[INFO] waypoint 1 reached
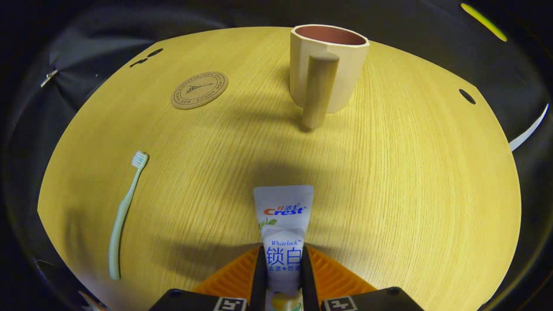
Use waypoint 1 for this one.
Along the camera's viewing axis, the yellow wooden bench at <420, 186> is 15.5 cm out.
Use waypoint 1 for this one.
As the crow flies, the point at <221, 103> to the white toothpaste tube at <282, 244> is 20.2 cm.
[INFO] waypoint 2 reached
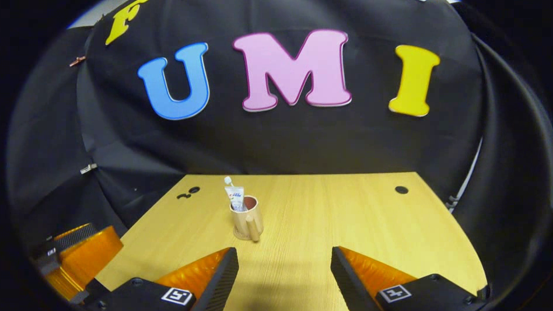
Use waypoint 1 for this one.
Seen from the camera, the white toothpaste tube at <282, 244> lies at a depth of 11.8 cm.
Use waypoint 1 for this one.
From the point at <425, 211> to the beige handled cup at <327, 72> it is 17.7 cm.
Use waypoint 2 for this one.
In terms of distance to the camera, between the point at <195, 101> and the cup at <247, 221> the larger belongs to the point at <195, 101>.
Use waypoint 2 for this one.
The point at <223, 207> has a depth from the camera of 62.4 cm.
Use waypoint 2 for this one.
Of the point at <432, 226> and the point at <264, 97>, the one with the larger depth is the point at <264, 97>.
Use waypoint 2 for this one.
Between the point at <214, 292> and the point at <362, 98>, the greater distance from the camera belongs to the point at <362, 98>.
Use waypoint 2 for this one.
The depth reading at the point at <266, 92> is 58.4 cm.
